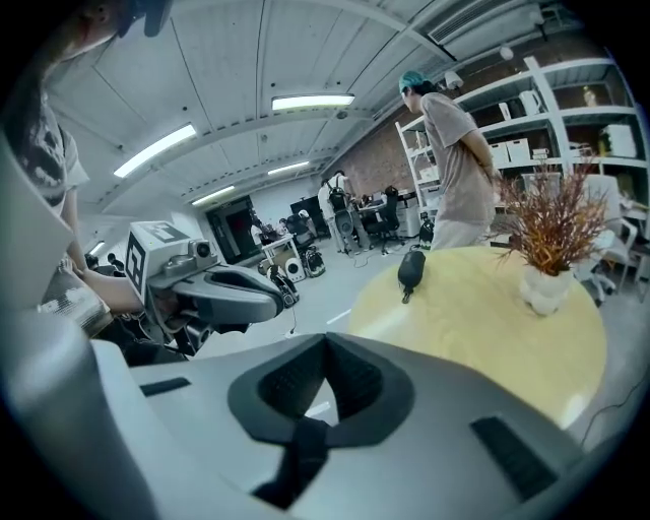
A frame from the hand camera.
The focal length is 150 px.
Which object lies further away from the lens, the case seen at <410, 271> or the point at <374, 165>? point at <374, 165>
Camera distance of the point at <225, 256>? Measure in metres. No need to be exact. 4.5
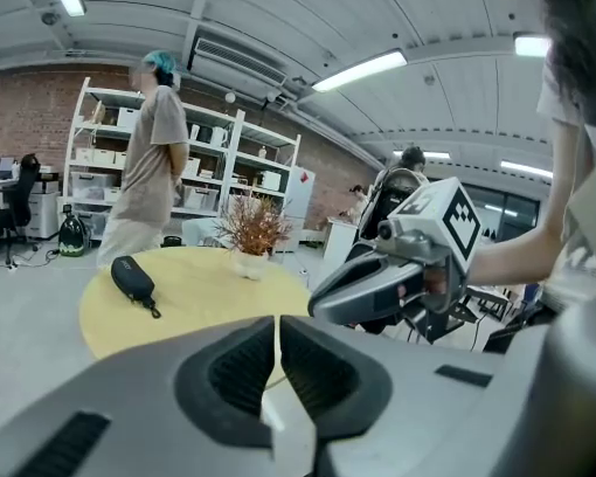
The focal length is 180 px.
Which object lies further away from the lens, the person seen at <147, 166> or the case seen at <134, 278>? person
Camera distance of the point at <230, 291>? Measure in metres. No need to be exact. 0.4
